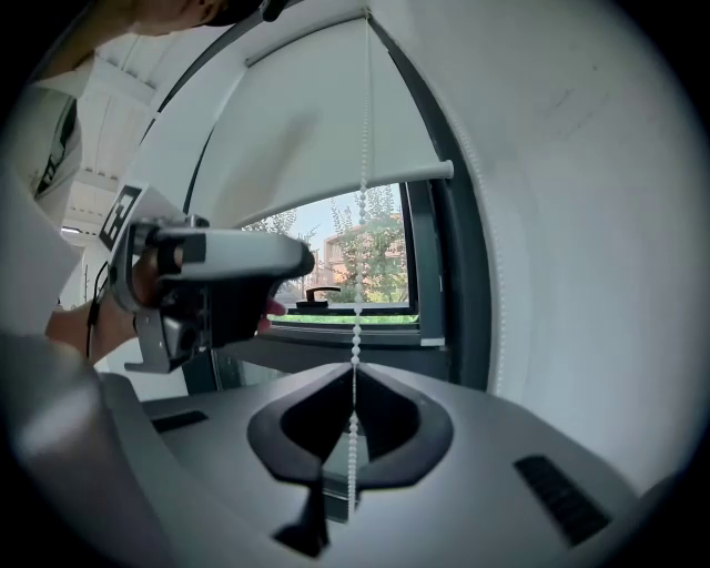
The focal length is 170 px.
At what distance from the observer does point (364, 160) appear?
208mm

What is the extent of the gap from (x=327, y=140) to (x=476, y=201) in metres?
0.244

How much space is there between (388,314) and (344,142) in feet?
1.395

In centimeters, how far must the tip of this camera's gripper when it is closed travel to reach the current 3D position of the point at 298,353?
21.6

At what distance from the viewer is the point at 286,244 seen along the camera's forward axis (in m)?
0.104

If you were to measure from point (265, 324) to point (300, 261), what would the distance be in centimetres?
7.4

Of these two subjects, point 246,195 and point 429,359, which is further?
point 246,195

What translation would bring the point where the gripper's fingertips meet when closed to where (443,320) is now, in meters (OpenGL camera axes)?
(0.124, -0.001, -0.103)

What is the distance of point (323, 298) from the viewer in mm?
535

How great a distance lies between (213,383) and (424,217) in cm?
82.9

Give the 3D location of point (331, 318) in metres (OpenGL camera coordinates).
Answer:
(-0.081, -0.124, -0.528)

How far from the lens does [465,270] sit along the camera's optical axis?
17.4 centimetres

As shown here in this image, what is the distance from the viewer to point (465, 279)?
174mm

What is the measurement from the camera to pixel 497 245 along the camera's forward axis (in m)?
0.144

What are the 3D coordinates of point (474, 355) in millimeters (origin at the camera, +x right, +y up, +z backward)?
(135, -87, -160)

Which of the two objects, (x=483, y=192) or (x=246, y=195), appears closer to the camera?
(x=483, y=192)

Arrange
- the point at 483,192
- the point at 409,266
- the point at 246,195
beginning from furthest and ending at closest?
1. the point at 409,266
2. the point at 246,195
3. the point at 483,192

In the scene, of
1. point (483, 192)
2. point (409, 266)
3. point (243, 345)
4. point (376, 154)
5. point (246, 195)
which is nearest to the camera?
point (483, 192)

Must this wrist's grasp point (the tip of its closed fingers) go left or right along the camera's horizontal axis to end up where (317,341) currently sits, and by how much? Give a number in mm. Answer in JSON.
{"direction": "left", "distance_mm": 55}

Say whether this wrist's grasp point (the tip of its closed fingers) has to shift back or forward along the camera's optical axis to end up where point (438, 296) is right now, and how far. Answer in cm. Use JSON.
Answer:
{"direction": "forward", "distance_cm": 10.6}

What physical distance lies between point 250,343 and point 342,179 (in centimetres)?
36.4

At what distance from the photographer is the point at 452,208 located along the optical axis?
0.185m

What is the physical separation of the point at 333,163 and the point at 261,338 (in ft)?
1.136

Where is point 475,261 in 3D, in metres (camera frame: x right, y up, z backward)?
(0.137, 0.022, -0.170)

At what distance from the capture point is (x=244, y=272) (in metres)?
0.093

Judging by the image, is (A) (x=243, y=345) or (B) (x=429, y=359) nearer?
(B) (x=429, y=359)

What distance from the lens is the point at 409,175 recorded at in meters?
0.191
